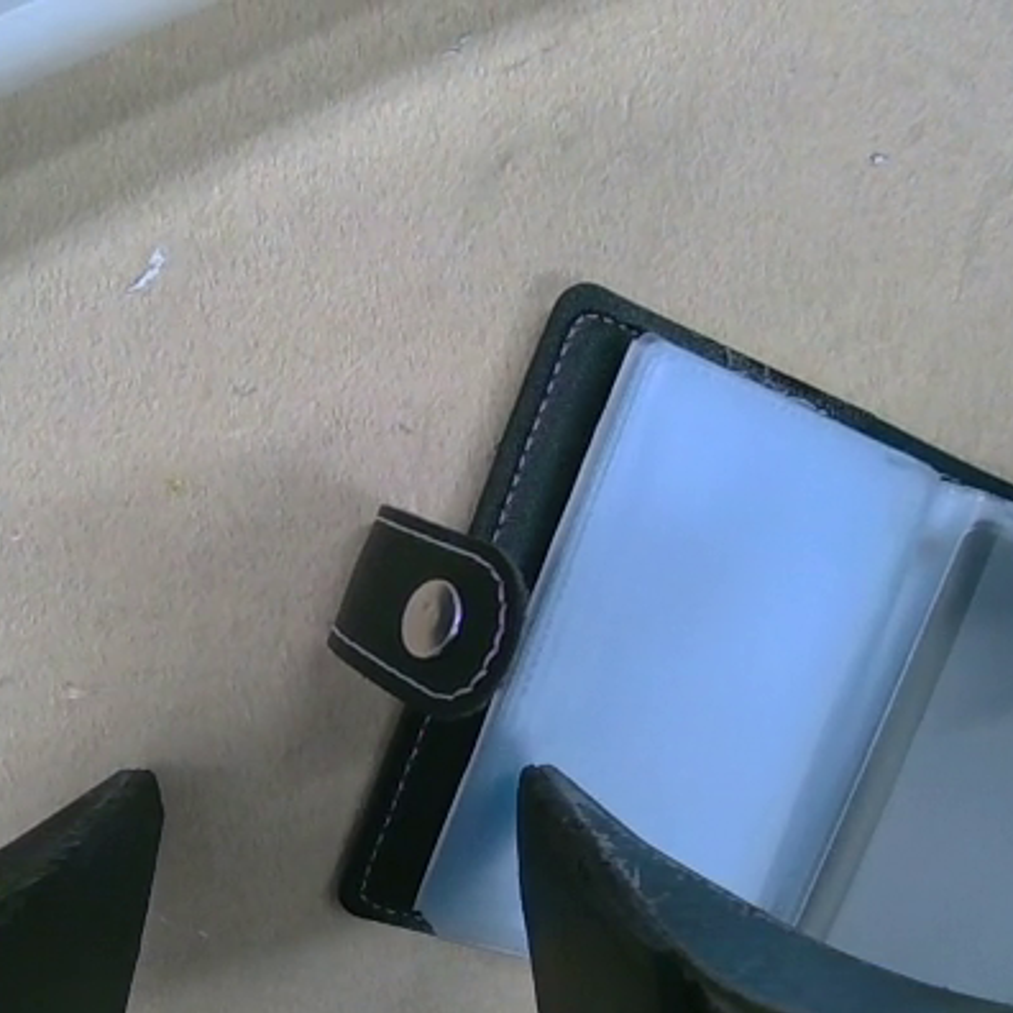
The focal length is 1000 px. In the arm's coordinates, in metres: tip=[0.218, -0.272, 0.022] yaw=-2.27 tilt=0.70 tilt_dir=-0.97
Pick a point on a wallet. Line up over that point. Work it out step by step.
Wallet: pixel (845, 666)
Where the gripper would land: (322, 769)
Offset right in the picture ≈ 0.086 m
Offset up in the picture ≈ 0.015 m
Picture right, in the arm's axes = (cos(yaw), sin(yaw)) = (cos(-2.27), sin(-2.27)) = (-0.644, -0.765)
Picture up, in the arm's axes = (-sin(yaw), cos(yaw)) = (0.765, -0.644)
Move = offset right × picture right + offset up × picture up = 0.086 × (-0.644, -0.765) + 0.015 × (0.765, -0.644) = (-0.044, -0.075) m
New position = tip + move = (0.218, -0.272) + (-0.044, -0.075) = (0.174, -0.347) m
Distance to move = √((-0.044)² + (-0.075)²) = 0.087 m
Lined up before the move (within 0.02 m)? 0.087 ≥ 0.02, so no
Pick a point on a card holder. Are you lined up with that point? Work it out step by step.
Card holder: pixel (589, 338)
Where the gripper would land: (322, 769)
Offset right in the picture ≈ 0.040 m
Offset up in the picture ≈ 0.066 m
Picture right, in the arm's axes = (cos(yaw), sin(yaw)) = (cos(-2.27), sin(-2.27)) = (-0.644, -0.765)
Picture up, in the arm's axes = (-sin(yaw), cos(yaw)) = (0.765, -0.644)
Move = offset right × picture right + offset up × picture up = 0.040 × (-0.644, -0.765) + 0.066 × (0.765, -0.644) = (0.025, -0.073) m
New position = tip + move = (0.218, -0.272) + (0.025, -0.073) = (0.243, -0.345) m
Distance to move = √(0.025² + (-0.073)²) = 0.077 m
Lined up (within 0.02 m)? 0.077 ≥ 0.02, so no
